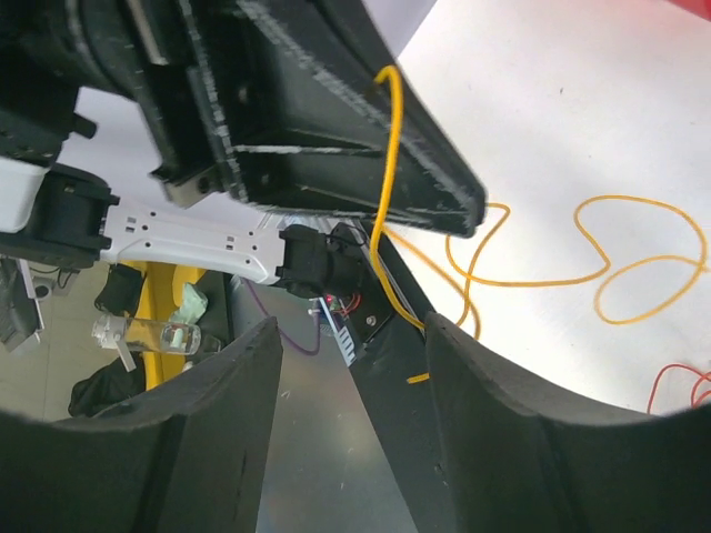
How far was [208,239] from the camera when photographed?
0.484 metres

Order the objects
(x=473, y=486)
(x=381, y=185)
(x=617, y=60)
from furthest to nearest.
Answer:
(x=617, y=60), (x=381, y=185), (x=473, y=486)

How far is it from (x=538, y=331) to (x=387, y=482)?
0.870ft

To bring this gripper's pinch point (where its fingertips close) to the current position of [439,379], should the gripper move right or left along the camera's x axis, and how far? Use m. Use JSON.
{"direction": "right", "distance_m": 0.025}

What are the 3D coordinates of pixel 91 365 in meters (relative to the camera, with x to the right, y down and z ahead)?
(-1.671, 0.589, 2.707)

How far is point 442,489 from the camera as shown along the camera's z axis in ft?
1.544

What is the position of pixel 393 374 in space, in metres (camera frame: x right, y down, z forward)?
(0.047, 0.131, 0.557)

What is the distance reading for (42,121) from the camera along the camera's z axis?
199 millimetres

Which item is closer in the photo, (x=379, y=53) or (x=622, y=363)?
(x=379, y=53)

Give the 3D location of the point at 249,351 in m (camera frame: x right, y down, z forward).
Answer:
(-0.027, 0.020, 0.108)

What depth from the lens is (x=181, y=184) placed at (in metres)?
0.145

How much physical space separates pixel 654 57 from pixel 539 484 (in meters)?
0.482

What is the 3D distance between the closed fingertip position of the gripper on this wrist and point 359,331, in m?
0.468

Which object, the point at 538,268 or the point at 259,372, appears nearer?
the point at 259,372

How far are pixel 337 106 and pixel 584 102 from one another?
0.414m

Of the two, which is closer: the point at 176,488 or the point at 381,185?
the point at 176,488

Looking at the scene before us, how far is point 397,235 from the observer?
0.607 metres

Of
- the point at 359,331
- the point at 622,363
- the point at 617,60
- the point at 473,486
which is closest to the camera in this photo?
the point at 473,486

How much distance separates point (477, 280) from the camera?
1.624ft

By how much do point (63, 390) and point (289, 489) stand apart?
2.466m

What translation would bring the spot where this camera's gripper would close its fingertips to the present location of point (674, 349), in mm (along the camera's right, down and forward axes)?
(258, 44, 196)

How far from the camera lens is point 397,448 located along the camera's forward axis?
0.528 meters

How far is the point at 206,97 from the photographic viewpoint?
133 millimetres

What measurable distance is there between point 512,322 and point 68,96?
16.32 inches

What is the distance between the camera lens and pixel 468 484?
0.096 m

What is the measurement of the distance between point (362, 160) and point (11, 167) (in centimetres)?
26.5

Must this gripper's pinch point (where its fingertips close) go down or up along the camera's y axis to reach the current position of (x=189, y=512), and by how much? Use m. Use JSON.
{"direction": "down", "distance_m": 0.021}
